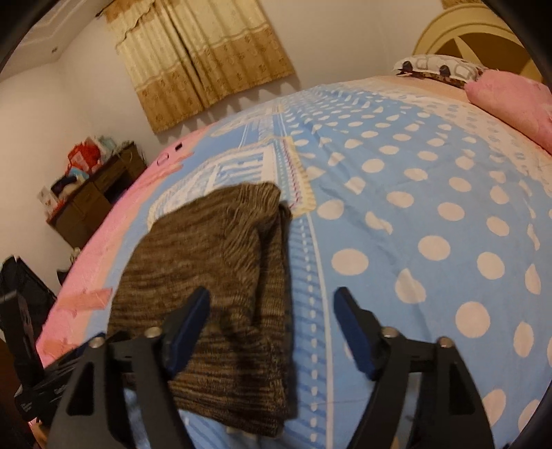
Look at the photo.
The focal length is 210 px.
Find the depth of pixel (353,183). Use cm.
21.6 centimeters
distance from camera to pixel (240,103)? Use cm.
162.1 centimeters
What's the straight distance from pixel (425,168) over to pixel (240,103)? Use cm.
186.6 centimeters
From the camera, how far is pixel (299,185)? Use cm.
25.1 centimeters
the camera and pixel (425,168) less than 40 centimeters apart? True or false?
True
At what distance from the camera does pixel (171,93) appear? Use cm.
143.0 centimeters
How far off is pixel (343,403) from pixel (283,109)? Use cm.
78.0 centimeters
